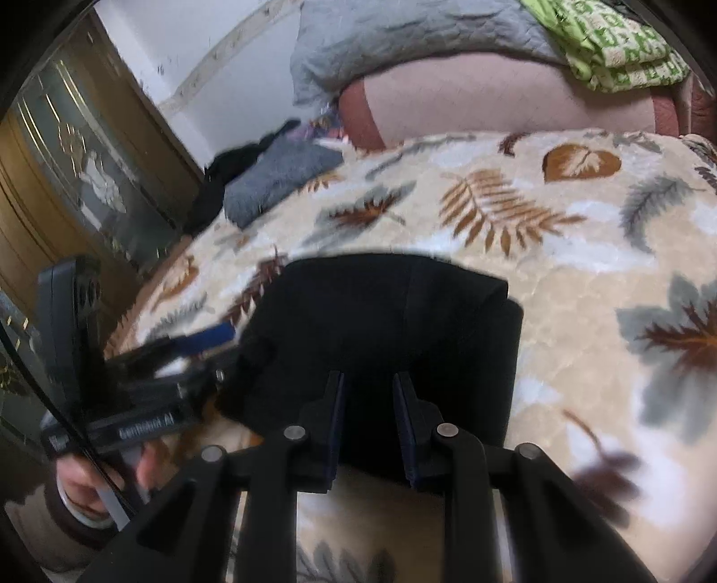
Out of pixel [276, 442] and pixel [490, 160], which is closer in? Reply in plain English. Pixel [276, 442] is nearer the lens.
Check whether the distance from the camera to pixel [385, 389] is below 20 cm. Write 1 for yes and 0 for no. 1
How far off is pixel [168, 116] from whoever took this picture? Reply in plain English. Its depth is about 78.4 cm.
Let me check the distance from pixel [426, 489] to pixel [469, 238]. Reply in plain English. 23.0 cm
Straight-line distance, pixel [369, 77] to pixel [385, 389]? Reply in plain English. Roughly 61.7 cm.
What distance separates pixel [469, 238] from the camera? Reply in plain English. Estimated at 24.4 cm.
